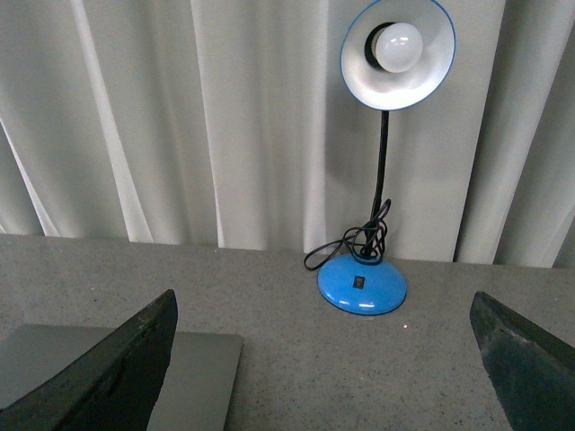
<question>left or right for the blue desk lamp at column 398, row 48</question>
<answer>Hmm, right.</answer>
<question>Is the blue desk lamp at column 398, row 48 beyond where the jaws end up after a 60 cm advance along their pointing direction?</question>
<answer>no</answer>
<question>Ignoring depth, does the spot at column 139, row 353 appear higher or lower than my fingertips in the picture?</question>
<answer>The spot at column 139, row 353 is lower in the picture.</answer>
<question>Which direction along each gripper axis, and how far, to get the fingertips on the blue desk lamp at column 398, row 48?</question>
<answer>You'd move 10.4 cm to the right, 3.9 cm up and 32.8 cm forward.</answer>
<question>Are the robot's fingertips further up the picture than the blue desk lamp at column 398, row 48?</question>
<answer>No.</answer>
